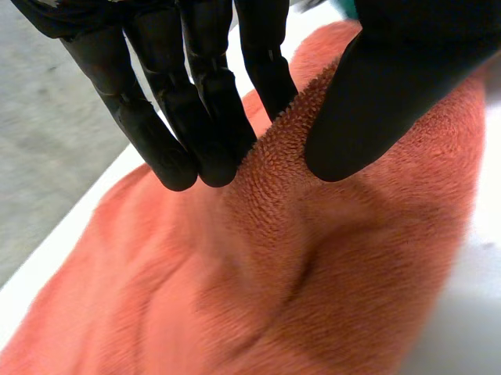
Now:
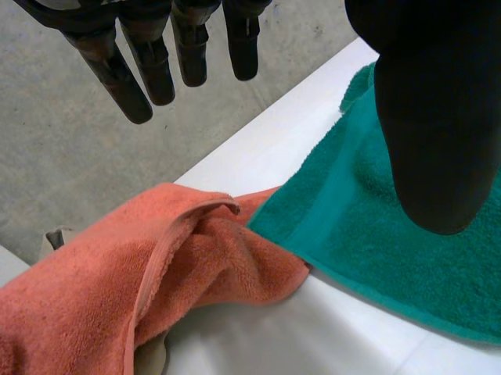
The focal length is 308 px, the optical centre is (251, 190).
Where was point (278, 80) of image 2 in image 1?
[88, 159]
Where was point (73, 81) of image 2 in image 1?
out of view
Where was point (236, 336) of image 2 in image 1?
out of view
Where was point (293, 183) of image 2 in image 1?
out of view
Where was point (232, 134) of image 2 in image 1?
[35, 249]
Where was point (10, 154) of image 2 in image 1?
out of view
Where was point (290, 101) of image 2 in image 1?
[103, 186]
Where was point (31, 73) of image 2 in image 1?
out of view
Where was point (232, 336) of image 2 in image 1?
out of view
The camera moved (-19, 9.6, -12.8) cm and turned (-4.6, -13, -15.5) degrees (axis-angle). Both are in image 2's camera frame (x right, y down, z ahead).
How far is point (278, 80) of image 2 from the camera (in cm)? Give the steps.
In image 1: (88, 159)
Lens distortion: small
Corrected for the turn = (88, 159) rotated by (4.6, 13, 15.5) degrees = (183, 107)
Shift in x = 183 - 278 = -95 px
Pixels from centre = 183 - 251 = -68 px
Depth = (focal length · move right - pixels from centre · move ahead) / shift = (308 · (-19) - (-68) · (-12.8)) / (-95) = (-5852 - 870.4) / (-95) = -6722.4 / (-95) = 70.8 cm
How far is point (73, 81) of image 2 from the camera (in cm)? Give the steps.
In image 1: out of view, so can't triangulate
Estimated depth ≈ 52.6 cm
